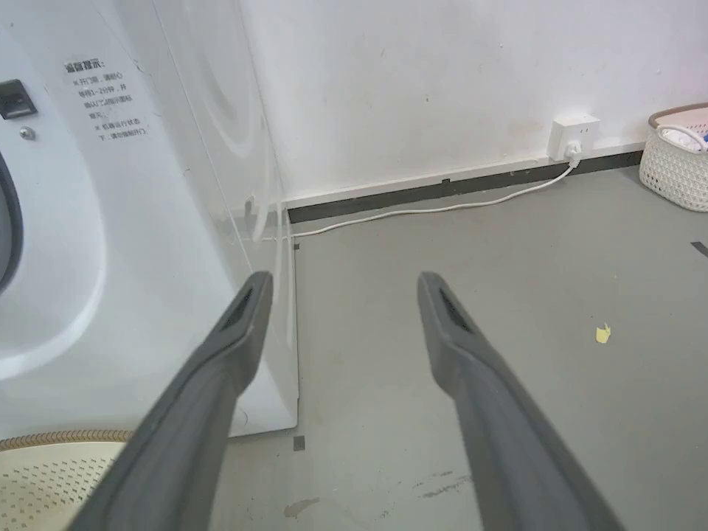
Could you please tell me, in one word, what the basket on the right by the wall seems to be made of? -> Plastic
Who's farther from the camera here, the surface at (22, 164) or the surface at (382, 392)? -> The surface at (382, 392).
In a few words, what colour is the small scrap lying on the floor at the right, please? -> Pale yellow
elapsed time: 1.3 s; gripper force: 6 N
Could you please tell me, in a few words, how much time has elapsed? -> 1.3 s
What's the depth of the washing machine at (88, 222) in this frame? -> ~27.1 cm.
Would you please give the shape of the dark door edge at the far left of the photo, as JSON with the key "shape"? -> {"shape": "round"}
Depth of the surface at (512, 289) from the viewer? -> ~68.7 cm.
